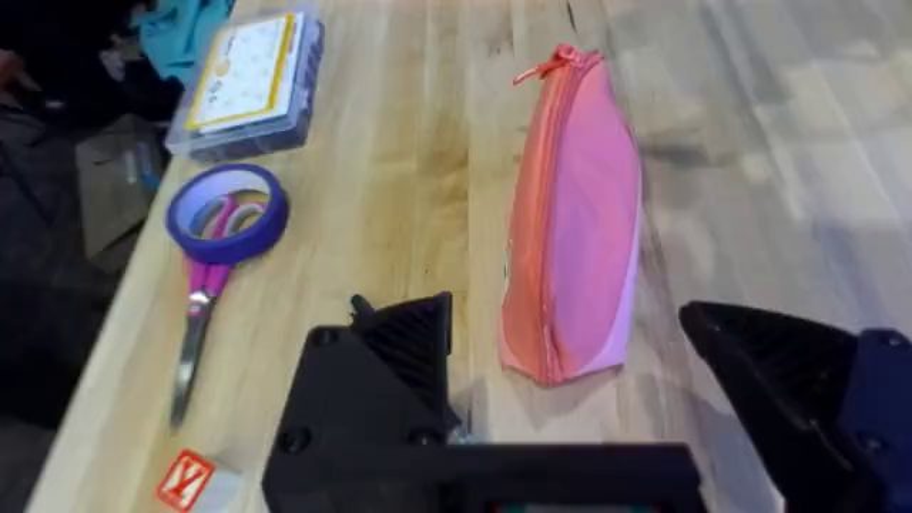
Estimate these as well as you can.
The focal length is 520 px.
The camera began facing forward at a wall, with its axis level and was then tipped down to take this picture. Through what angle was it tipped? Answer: 55°
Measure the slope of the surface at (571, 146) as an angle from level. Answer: 50°
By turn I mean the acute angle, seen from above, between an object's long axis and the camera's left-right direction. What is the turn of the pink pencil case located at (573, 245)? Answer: 80°
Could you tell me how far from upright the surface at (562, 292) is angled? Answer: 24°
